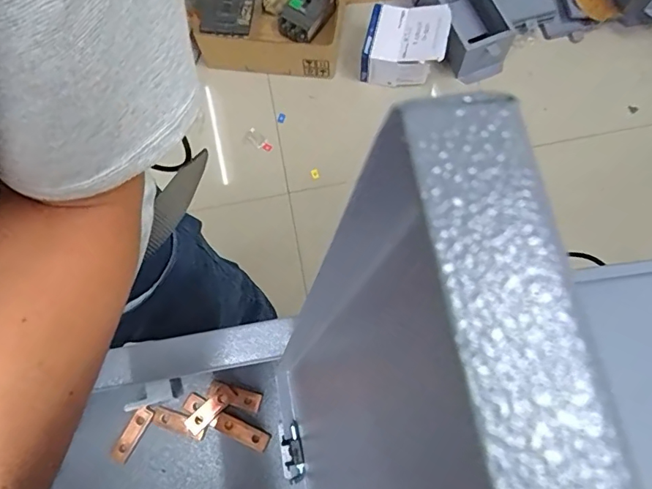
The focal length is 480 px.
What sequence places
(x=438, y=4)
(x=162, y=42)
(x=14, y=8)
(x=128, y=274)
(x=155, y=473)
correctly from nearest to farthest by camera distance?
(x=14, y=8), (x=162, y=42), (x=128, y=274), (x=155, y=473), (x=438, y=4)

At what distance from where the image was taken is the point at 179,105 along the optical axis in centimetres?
25.6

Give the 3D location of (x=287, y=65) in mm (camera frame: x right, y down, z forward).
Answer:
(-111, -511, 1384)

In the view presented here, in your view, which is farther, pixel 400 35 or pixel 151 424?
pixel 400 35

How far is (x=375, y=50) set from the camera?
1.32m

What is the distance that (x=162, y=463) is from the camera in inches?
20.97

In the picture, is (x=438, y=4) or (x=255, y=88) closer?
(x=438, y=4)

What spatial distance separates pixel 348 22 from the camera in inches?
58.17

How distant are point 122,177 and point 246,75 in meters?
1.25

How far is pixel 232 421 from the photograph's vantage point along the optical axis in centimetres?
52.9

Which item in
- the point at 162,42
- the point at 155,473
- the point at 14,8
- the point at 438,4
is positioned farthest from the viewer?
the point at 438,4

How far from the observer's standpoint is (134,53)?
0.685ft

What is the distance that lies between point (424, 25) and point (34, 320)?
1.28 m

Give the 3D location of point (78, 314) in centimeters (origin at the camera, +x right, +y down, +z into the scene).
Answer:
(-13.5, 3.8, 26.5)

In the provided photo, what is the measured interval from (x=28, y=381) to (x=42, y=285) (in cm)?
4.9

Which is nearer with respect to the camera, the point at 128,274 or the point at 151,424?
the point at 128,274

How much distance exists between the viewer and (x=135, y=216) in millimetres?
298

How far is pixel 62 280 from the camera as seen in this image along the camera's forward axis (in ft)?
0.86

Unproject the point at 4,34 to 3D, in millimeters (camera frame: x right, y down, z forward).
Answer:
(-105, -68, 158)

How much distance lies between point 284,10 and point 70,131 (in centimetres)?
135.1

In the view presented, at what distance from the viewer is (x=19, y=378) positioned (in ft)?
0.80

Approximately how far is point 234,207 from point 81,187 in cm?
110.4

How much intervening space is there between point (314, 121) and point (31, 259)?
3.868 ft
